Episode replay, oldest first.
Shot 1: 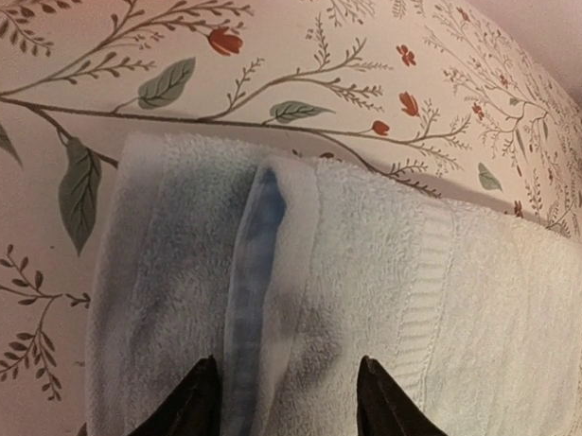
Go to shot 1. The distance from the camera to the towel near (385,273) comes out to eleven centimetres.
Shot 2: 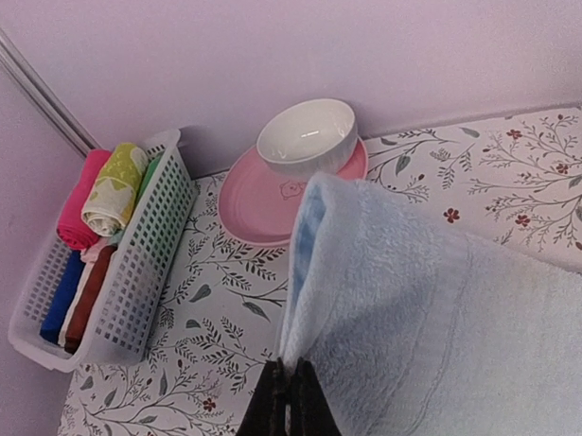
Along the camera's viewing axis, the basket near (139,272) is thirty-four centimetres out.
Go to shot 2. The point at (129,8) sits thirty centimetres from the camera.
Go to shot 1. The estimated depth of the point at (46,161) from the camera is nine centimetres.
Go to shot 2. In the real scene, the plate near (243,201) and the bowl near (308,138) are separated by twelve centimetres, point to point.
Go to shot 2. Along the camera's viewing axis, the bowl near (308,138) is forty centimetres out.
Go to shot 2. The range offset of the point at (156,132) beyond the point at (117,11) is seventeen centimetres.
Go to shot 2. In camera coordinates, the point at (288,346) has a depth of ten centimetres.
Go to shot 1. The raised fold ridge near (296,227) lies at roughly ten centimetres from the camera.
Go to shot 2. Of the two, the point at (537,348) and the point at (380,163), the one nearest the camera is the point at (537,348).
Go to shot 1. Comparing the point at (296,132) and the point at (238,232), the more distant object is the point at (296,132).
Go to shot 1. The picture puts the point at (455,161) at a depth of eighteen centimetres.
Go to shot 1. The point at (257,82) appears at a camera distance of thirteen centimetres.
